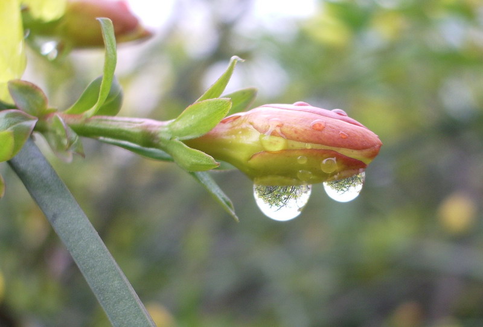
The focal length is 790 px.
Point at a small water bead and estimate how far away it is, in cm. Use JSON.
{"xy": [281, 200], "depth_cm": 5.2}
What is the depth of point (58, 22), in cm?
5.9
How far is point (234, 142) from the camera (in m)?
0.05
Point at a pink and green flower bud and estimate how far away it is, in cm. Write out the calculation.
Pixel: (292, 143)
Endpoints: (187, 142), (379, 147)
Apparent size = sqrt((379 - 187)**2 + (147 - 142)**2) = 192 px
Actual size ~ 1.2 cm
Distance from the camera = focal length * actual size / apparent size = 790 * 1.2 / 192 = 4.9 cm
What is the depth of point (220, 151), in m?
0.05
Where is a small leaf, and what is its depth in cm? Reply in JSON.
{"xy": [107, 64], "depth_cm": 4.9}
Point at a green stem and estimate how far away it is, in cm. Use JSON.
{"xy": [115, 128], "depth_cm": 5.0}
